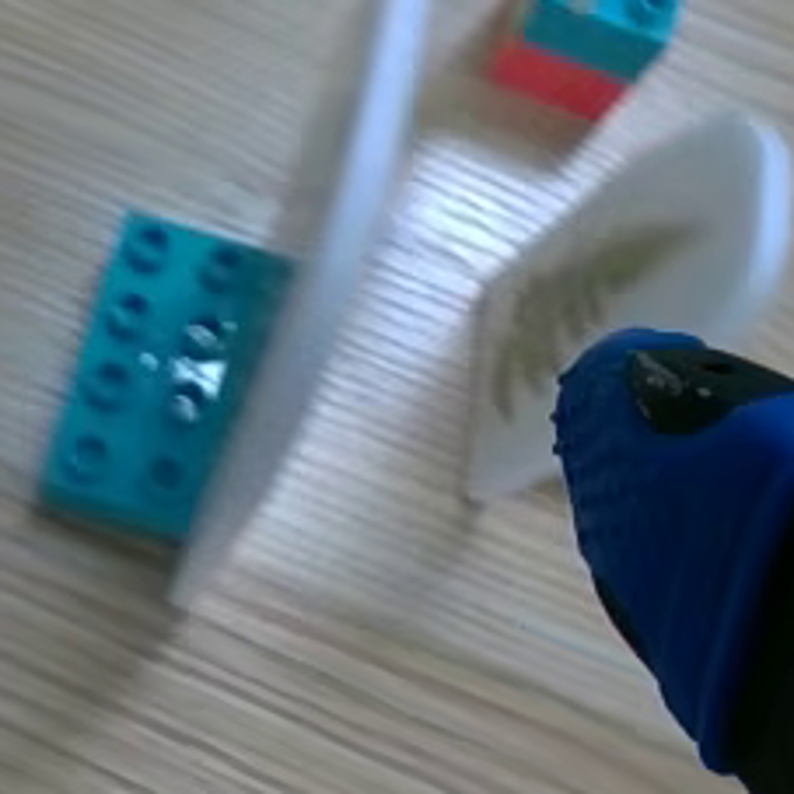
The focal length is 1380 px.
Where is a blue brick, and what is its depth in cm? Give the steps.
Position in the image: (183, 299)
Edges: (103, 521), (209, 237)
Span in pixels = √((209 - 103)² + (521 - 237)²) = 303 px
Physical span ≈ 6.7 cm
Distance = focal length · physical span / span in pixels = 1380 · 6.7 / 303 = 30.5 cm
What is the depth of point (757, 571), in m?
0.10
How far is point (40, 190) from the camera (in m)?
0.33
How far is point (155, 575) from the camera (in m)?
0.30
